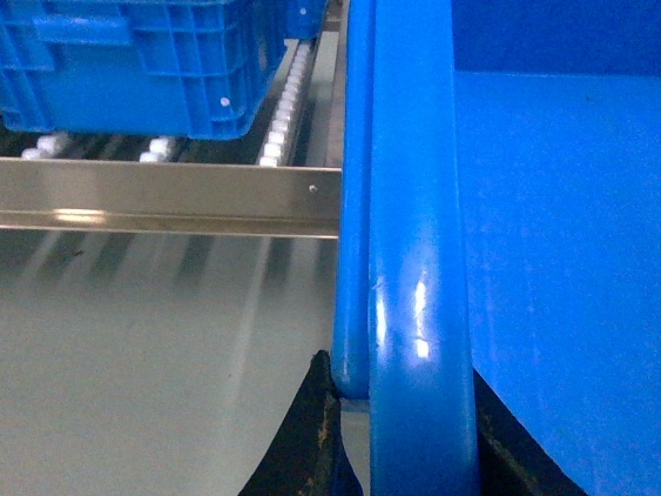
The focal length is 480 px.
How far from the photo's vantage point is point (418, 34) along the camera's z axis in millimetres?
93

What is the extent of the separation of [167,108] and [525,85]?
0.45 metres

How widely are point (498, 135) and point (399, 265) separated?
0.23 metres

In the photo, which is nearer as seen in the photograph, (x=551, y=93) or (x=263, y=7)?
(x=551, y=93)

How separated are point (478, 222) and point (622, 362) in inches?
3.83

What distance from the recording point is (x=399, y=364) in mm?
70

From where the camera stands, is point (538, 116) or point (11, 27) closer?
point (538, 116)

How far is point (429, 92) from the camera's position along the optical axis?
0.09 m

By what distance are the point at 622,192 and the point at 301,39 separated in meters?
0.93

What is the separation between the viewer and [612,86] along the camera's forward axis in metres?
0.29

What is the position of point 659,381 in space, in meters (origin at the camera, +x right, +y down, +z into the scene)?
(0.154, 0.063, 0.215)

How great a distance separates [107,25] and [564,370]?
0.55 m

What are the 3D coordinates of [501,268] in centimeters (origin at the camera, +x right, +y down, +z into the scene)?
(8.8, 1.1, 24.2)

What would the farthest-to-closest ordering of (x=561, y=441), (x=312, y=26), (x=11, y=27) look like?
1. (x=312, y=26)
2. (x=11, y=27)
3. (x=561, y=441)

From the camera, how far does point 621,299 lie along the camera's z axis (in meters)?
0.23

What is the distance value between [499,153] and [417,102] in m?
0.20

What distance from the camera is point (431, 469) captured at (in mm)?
64

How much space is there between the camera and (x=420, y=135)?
8.3cm

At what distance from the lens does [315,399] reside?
7.8 cm

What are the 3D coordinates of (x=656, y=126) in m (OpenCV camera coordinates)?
(0.192, -0.072, 0.273)

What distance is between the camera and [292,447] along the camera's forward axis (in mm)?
69

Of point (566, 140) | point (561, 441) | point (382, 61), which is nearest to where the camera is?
point (382, 61)
